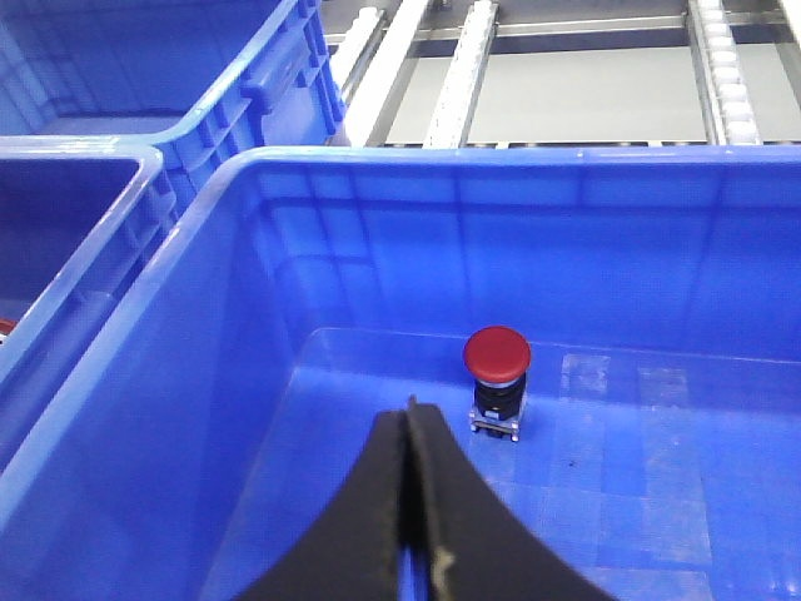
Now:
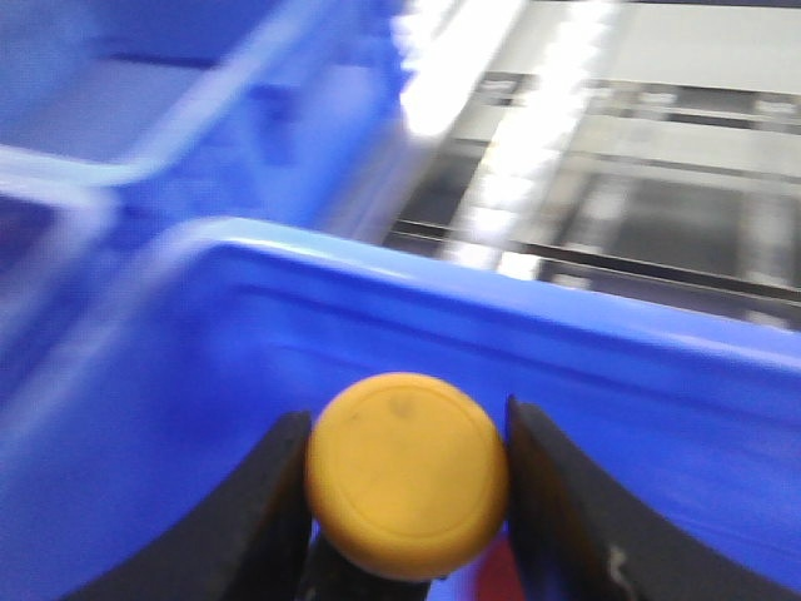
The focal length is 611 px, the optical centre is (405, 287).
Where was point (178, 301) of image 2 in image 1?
[228, 205]
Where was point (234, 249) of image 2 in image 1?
[266, 163]
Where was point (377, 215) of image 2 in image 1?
hidden
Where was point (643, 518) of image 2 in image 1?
on the gripper
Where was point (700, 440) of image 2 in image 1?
[589, 247]
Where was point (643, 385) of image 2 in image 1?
[550, 205]
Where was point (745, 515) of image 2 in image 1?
[628, 318]
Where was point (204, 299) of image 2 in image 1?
[243, 209]
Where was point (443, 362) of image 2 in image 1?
[420, 231]
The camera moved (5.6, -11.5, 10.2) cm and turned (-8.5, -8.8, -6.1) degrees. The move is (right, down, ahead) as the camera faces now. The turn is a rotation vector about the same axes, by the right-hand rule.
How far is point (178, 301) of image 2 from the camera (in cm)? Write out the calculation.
Same point in image 1: (228, 205)
Lens distortion: small
Corrected for the turn = (228, 205) rotated by (8.5, 8.8, 6.1) degrees = (336, 101)
Shift in y = 101 - 301 = -200 px
Pixels from centre = 101 - 287 = -186 px
Depth = (focal length * move down - pixels from centre * move ahead) / shift = (611 * (-11.5) - (-186) * 10.2) / (-200) = (-7026.5 - (-1897.2)) / (-200) = -5129.3 / (-200) = 25.6 cm
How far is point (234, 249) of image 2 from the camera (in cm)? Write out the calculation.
Same point in image 1: (266, 163)
Lens distortion: small
Corrected for the turn = (266, 163) rotated by (8.5, 8.8, 6.1) degrees = (377, 59)
Shift in y = 59 - 249 = -190 px
Pixels from centre = 59 - 287 = -228 px
Depth = (focal length * move down - pixels from centre * move ahead) / shift = (611 * (-11.5) - (-228) * 10.2) / (-190) = (-7026.5 - (-2325.6)) / (-190) = -4700.9 / (-190) = 24.7 cm
